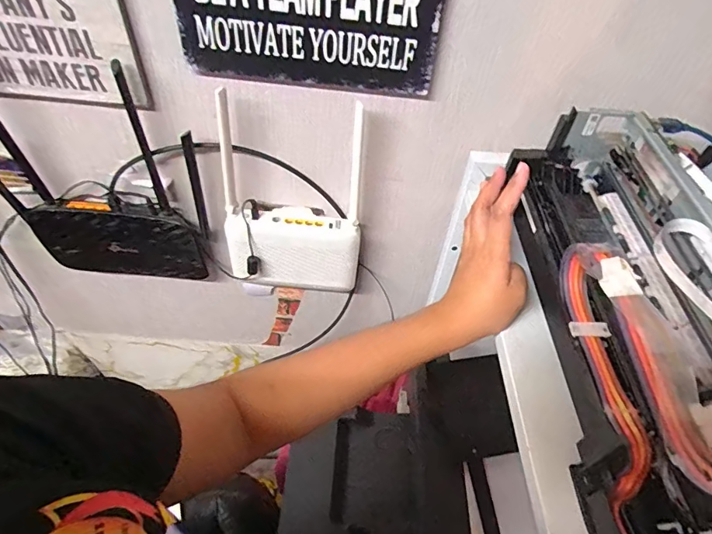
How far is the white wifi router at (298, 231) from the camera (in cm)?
58.1
